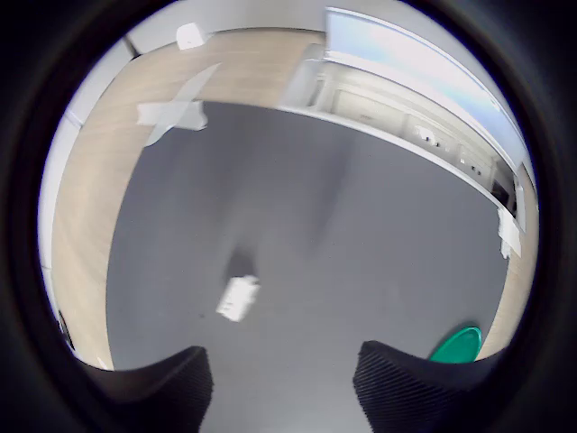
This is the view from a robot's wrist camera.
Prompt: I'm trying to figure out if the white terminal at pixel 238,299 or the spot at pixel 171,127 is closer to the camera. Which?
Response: That would be the white terminal at pixel 238,299.

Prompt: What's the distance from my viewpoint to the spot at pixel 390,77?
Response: Roughly 192 mm from the viewpoint.

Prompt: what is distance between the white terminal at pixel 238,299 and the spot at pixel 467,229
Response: roughly 175 mm

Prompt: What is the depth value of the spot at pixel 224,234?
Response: Maybe 167 mm.

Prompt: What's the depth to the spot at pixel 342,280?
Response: Maybe 155 mm.

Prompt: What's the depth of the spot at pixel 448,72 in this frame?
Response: It's 131 mm away.

